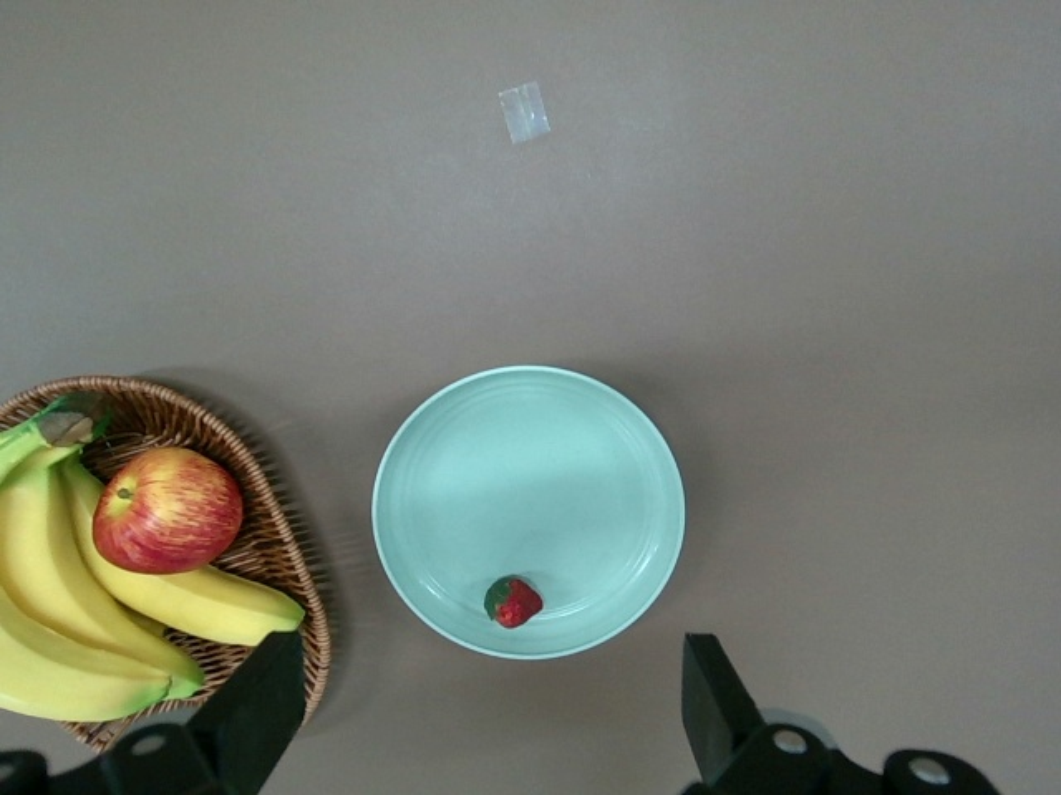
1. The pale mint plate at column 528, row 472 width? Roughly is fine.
20 cm
